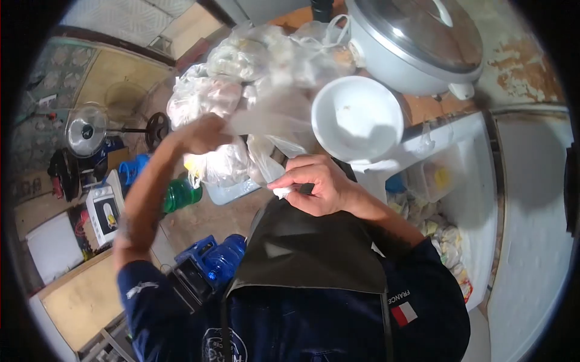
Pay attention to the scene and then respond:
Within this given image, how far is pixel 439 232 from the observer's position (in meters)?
0.877

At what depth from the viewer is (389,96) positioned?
449mm

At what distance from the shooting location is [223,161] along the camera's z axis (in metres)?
0.558

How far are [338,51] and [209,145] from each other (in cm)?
47.8

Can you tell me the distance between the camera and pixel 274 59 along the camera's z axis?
1.578 feet

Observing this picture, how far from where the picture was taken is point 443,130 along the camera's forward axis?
1.545ft

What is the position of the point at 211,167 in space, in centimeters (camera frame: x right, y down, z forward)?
(-27.2, -7.2, 57.7)

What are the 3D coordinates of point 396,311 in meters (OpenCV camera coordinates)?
(0.117, 0.139, 0.155)

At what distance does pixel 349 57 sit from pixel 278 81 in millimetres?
245

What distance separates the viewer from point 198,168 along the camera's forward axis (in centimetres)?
57.8

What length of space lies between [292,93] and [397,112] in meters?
0.317

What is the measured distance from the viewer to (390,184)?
0.921 metres

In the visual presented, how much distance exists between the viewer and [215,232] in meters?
1.621

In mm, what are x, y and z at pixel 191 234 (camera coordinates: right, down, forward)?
(-1056, 469, 1693)

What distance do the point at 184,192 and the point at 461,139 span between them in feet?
6.129

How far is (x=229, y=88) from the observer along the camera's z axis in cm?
47.9

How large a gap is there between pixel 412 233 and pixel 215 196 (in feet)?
2.210
